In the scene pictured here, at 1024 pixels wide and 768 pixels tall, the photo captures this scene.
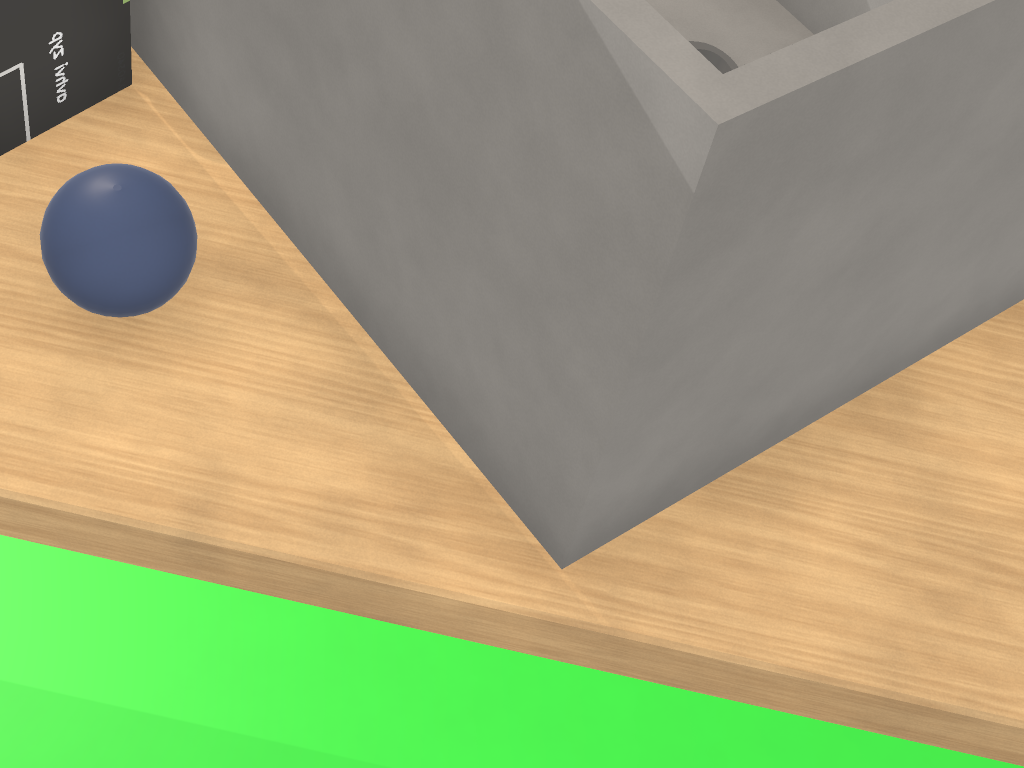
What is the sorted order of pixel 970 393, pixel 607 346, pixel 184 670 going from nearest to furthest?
pixel 607 346, pixel 970 393, pixel 184 670

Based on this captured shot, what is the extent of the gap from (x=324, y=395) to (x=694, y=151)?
23.3 centimetres

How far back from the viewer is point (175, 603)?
1.503m

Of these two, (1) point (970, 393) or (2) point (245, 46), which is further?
(1) point (970, 393)

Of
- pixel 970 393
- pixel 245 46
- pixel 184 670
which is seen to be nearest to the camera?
pixel 245 46

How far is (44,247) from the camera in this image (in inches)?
23.79

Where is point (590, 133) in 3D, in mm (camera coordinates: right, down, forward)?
(22, -71, 472)

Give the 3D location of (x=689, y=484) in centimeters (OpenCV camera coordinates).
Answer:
(6.6, 3.7, 61.7)

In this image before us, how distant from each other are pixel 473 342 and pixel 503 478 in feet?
0.182

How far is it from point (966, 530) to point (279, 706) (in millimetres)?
932

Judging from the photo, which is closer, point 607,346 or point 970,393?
point 607,346

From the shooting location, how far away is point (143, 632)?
4.858 feet

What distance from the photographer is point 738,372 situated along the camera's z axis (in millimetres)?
564

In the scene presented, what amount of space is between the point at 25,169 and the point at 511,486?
0.241m

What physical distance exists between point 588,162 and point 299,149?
0.184 m

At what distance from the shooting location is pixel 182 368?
624mm

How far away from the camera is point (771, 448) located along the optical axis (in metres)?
0.645

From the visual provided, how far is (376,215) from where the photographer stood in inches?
23.63

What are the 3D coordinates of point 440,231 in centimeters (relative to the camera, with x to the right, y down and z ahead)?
(-2.4, -5.2, 56.6)

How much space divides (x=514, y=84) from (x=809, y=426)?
225mm

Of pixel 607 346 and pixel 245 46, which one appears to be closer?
pixel 607 346

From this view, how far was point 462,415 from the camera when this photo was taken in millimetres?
610

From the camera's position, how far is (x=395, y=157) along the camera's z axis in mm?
571
